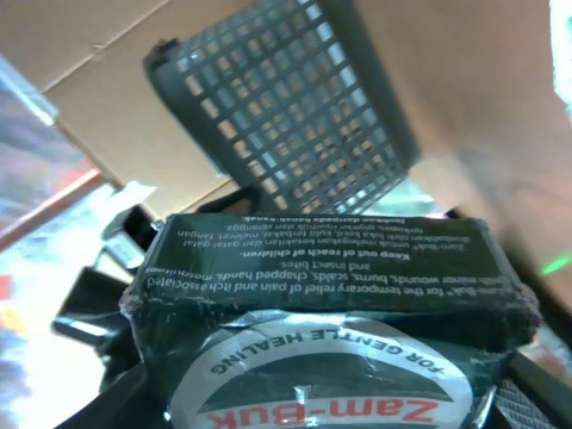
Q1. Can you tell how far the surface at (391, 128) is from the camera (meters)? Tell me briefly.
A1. 0.598 m.

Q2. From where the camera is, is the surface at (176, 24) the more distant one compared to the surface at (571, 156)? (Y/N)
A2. Y.

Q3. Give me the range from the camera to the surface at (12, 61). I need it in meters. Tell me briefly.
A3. Around 0.805 m.

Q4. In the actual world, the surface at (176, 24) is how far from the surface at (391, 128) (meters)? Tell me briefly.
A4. roughly 0.504 m

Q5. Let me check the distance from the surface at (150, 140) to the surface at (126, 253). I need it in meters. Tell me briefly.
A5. Straight line: 0.630 m.

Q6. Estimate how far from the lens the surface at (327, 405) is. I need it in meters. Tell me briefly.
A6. 0.069 m or so.

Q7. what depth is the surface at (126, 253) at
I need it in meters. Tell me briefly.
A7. 0.345 m or so.

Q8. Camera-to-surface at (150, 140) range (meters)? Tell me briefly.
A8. Approximately 0.914 m.

